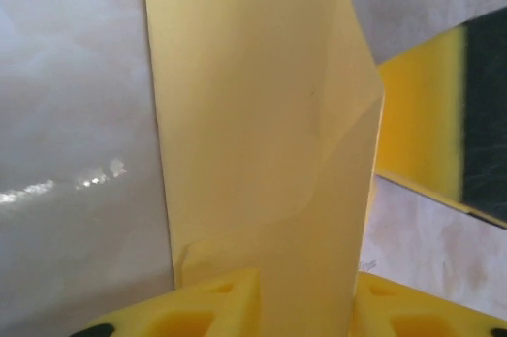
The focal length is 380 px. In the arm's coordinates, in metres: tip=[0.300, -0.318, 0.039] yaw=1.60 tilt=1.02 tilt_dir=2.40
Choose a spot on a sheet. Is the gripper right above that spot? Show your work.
Sheet: at (259, 107)
Where the gripper would land: (239, 278)
Offset right in the image ≈ 0.004 m
Offset up in the image ≈ 0.052 m
Image right, in the arm's axes = (cos(yaw), sin(yaw)) = (cos(1.60), sin(1.60)) = (-0.029, 1.000)
Image up, in the arm's axes = (-sin(yaw), cos(yaw)) = (-1.000, -0.029)
Move = offset right × image right + offset up × image up = 0.004 × (-0.029, 1.000) + 0.052 × (-1.000, -0.029) = (-0.052, 0.002) m
Target = tip + move = (0.300, -0.318) + (-0.052, 0.002) = (0.248, -0.316) m
Length of the move = √((-0.052)² + 0.002²) = 0.052 m
Lined up (within 0.02 m)? 0.052 ≥ 0.02, so no
